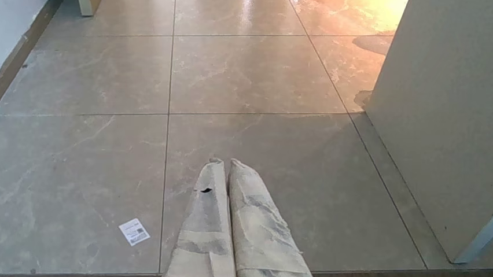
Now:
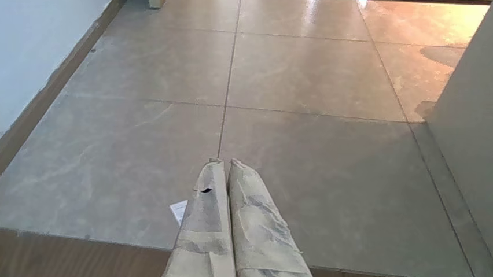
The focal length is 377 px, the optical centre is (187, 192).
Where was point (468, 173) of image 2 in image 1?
[408, 159]
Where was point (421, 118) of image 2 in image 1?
[360, 108]
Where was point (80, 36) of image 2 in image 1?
[8, 52]
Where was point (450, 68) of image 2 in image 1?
[381, 56]
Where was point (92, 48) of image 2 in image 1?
[24, 64]
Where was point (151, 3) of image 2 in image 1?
[83, 11]
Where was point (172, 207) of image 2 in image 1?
[122, 227]
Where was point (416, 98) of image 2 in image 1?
[354, 88]
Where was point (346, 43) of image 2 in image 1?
[282, 39]
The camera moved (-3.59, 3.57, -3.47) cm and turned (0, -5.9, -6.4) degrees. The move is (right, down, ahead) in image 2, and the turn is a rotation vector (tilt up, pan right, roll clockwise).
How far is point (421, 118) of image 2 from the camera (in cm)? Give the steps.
Same point in image 1: (360, 108)
Lens distortion: small
Corrected for the turn = (360, 108) rotated by (0, 5.9, 6.4) degrees = (418, 126)
Parallax in y = 126 - 118 = 8 px, too small to triangulate
Depth ≈ 127.6 cm
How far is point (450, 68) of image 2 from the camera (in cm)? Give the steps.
Same point in image 1: (381, 56)
Lens distortion: small
Corrected for the turn = (381, 56) rotated by (0, 5.9, 6.4) degrees = (448, 73)
Parallax in y = 73 - 68 = 5 px, too small to triangulate
Depth ≈ 150.3 cm
